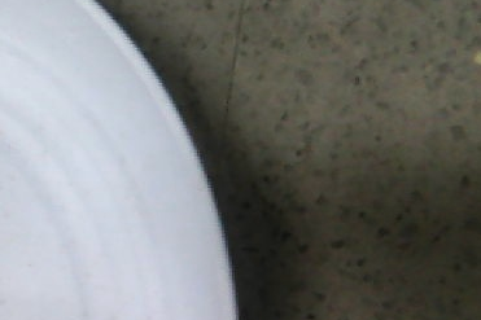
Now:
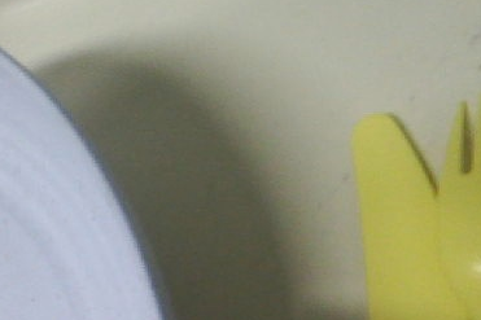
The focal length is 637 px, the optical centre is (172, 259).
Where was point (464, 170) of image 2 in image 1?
out of view
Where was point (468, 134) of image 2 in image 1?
out of view
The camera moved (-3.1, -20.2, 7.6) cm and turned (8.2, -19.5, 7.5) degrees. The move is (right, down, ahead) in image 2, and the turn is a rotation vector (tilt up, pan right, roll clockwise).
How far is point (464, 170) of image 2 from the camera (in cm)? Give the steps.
Match in image 1: out of view, so can't triangulate
Depth ≈ 14.2 cm
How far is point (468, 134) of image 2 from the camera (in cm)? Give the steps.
Match in image 1: out of view, so can't triangulate
Depth ≈ 14.4 cm
